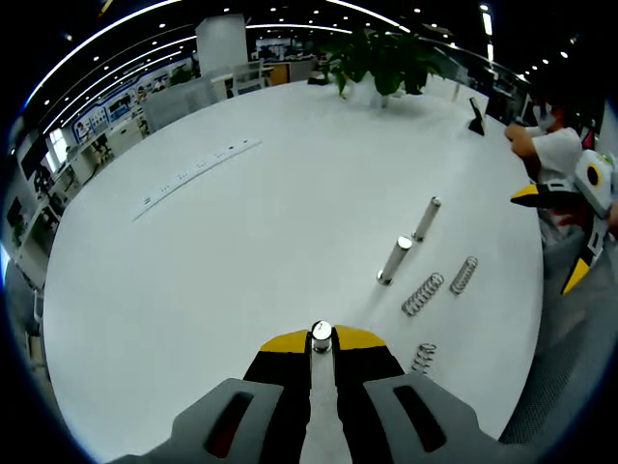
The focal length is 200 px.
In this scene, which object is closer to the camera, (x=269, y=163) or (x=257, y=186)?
(x=257, y=186)

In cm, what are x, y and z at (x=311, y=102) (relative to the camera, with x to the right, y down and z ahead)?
(-2.4, -43.4, 57.8)

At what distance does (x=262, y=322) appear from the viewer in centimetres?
16.5

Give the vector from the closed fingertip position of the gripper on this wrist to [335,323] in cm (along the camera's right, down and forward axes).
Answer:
(1.1, 1.9, 5.0)

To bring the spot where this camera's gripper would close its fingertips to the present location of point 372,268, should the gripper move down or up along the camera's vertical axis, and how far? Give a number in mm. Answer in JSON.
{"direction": "up", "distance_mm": 24}

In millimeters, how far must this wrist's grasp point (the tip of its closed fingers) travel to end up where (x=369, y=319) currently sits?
68

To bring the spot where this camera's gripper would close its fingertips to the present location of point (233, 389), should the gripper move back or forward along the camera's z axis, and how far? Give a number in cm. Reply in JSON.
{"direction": "back", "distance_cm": 6.6}

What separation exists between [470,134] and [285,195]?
697mm

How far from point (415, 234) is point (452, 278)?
0.068m

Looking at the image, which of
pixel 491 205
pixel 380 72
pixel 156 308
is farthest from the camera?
pixel 380 72

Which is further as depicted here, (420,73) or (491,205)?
(420,73)

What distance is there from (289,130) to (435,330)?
44.9cm

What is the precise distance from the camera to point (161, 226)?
23.8 centimetres

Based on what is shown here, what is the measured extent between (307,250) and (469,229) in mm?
228

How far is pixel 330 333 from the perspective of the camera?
0.361ft

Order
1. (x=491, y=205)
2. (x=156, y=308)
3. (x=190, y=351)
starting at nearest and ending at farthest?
(x=190, y=351) → (x=156, y=308) → (x=491, y=205)

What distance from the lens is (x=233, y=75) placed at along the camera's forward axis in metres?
1.974

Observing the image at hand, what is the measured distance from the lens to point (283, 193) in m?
0.274

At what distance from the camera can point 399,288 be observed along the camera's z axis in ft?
0.608

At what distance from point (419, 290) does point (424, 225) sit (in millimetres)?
71

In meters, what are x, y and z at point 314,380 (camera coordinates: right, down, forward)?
(-0.003, 0.117, 0.134)

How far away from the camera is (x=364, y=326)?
164mm

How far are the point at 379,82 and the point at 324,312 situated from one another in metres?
0.582

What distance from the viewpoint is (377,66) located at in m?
0.415

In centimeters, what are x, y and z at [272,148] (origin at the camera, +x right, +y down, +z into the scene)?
(-8.7, -16.4, 36.1)

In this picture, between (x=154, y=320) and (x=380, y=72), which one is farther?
(x=380, y=72)

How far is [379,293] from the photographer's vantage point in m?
0.183
